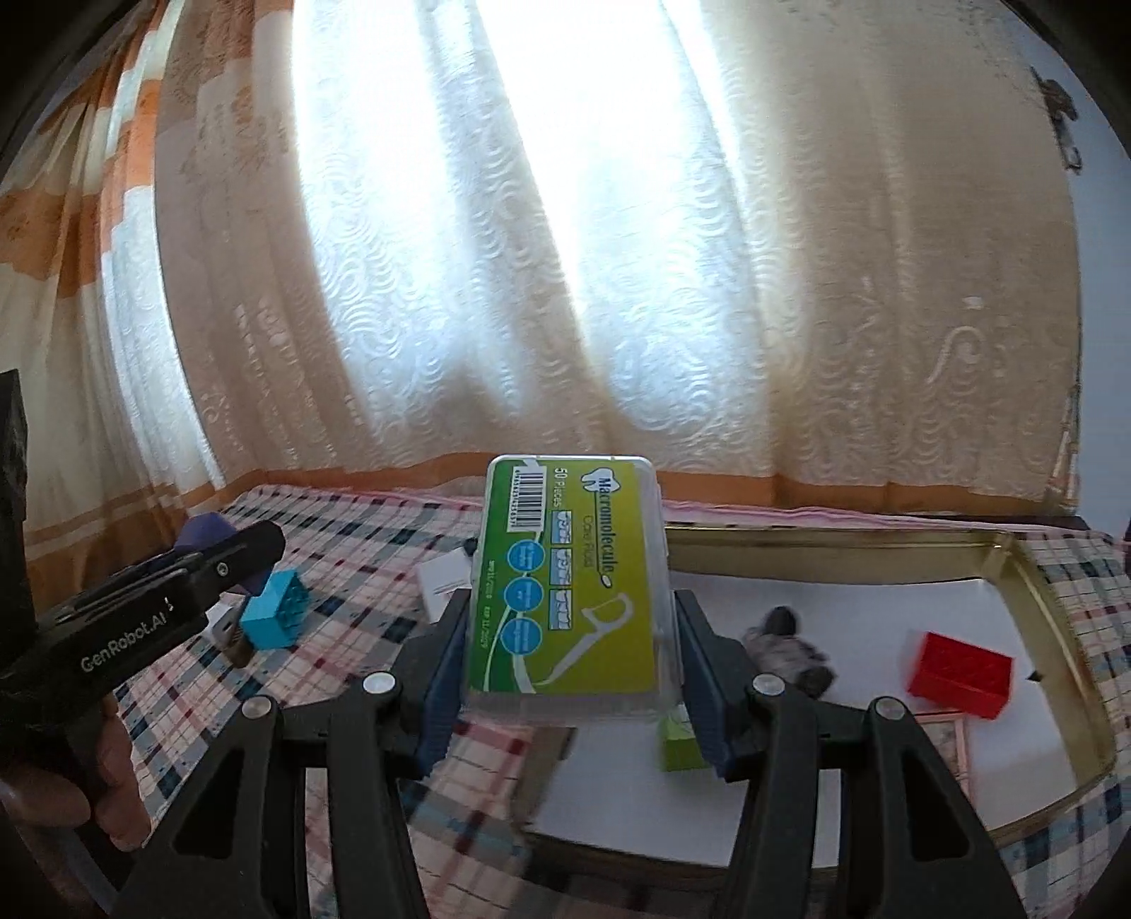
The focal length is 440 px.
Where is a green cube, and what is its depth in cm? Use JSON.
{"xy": [678, 743], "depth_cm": 15.6}
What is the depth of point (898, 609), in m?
0.213
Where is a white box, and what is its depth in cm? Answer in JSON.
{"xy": [441, 577], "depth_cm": 29.8}
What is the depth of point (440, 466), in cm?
48.4
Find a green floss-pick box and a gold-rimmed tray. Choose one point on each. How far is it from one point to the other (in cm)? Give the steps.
Green floss-pick box: pixel (569, 587), depth ≈ 10.5 cm
Gold-rimmed tray: pixel (833, 538), depth ≈ 23.8 cm
Gap in the image plane ≈ 16.7 cm
Depth gap = 23.8 - 10.5 = 13.3 cm
Straight-line distance = sqrt(gap in the image plane^2 + depth gap^2) = sqrt(16.7^2 + 13.3^2) = 21.3 cm
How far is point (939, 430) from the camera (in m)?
0.257
